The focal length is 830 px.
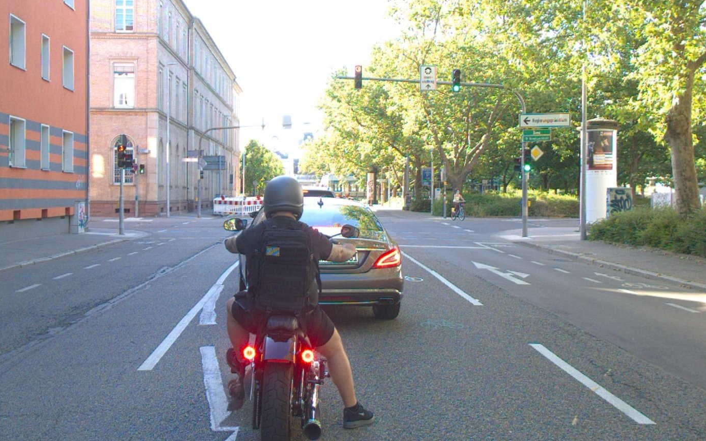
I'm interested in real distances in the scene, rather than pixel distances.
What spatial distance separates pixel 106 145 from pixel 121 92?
3.14 metres

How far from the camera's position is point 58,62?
1068 inches

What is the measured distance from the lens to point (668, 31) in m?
19.5

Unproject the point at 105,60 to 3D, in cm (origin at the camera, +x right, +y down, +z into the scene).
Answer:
(-1436, -884, 4737)

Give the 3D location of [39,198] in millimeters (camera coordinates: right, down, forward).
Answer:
(-9731, -634, 25376)

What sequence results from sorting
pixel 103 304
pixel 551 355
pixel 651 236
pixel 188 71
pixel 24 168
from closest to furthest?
pixel 551 355
pixel 103 304
pixel 651 236
pixel 24 168
pixel 188 71

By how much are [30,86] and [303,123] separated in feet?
91.9

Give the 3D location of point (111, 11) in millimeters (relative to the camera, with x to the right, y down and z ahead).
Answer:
(-14020, -11605, 47333)

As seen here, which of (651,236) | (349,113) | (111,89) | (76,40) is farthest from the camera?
(349,113)

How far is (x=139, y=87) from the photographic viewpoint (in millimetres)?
47553

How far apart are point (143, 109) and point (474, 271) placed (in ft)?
114

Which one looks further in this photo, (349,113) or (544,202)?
(349,113)

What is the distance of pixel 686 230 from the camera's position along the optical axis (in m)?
19.9

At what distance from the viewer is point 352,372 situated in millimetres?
5391

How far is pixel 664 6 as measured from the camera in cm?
1866

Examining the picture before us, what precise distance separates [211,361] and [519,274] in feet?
32.7

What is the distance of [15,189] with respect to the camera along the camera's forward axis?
23.3 m

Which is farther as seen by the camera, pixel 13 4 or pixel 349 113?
pixel 349 113

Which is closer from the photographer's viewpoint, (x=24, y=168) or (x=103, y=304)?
(x=103, y=304)

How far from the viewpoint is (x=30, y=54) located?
24305 mm

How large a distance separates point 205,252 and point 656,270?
11070 millimetres

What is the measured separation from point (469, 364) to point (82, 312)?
5.71 m

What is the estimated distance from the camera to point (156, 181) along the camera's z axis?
47718 mm
